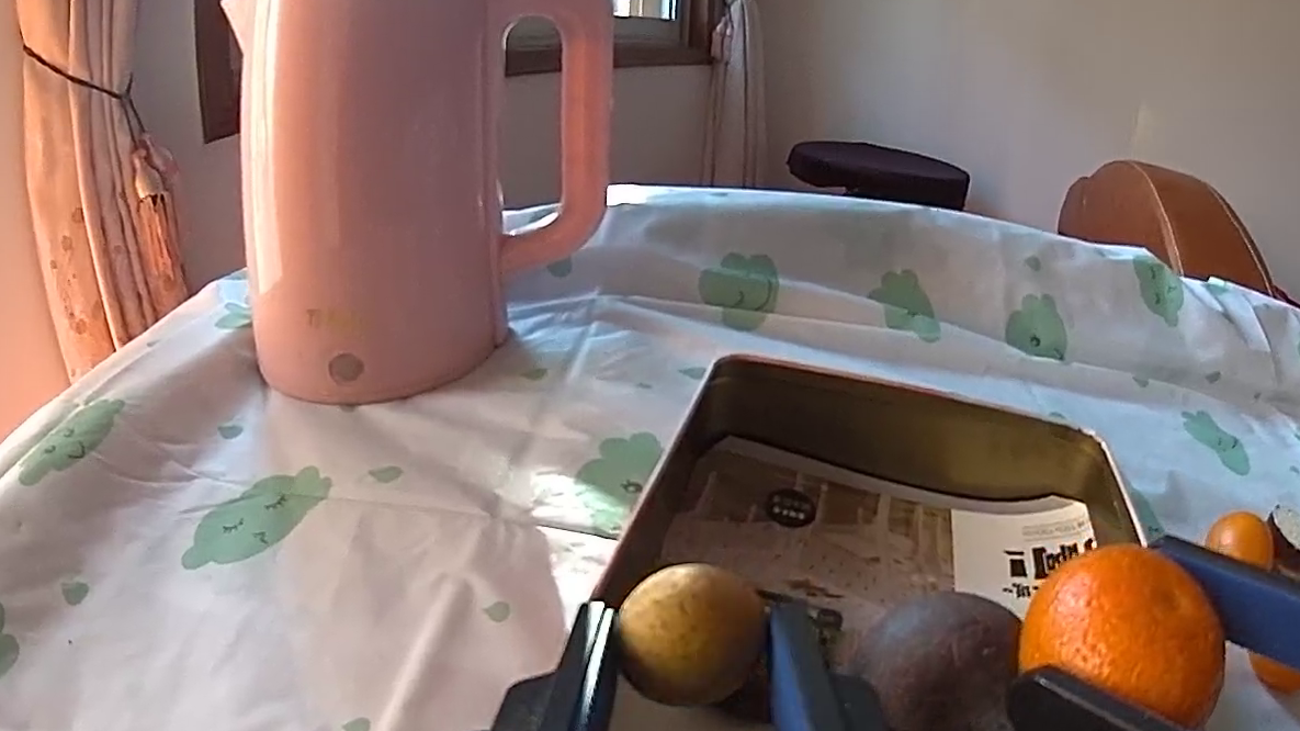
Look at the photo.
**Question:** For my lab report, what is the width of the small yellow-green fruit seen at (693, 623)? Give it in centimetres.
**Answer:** 2.5

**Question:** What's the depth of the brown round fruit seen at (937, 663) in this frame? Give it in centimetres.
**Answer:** 13.6

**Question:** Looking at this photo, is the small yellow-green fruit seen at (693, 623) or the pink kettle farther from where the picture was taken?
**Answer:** pink kettle

